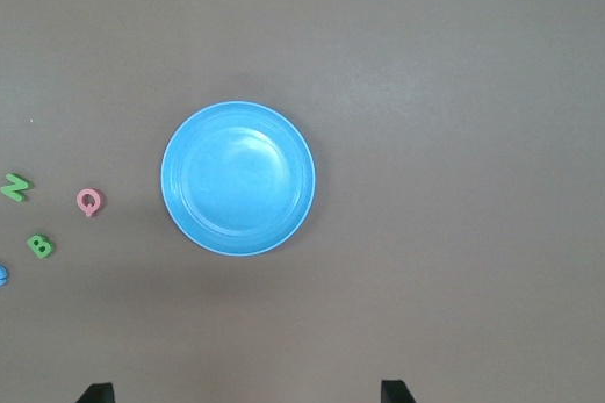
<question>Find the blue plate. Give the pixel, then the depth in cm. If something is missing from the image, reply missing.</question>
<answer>(239, 178), 59.6cm</answer>
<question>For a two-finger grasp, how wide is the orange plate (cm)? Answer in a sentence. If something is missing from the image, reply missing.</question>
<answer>missing</answer>
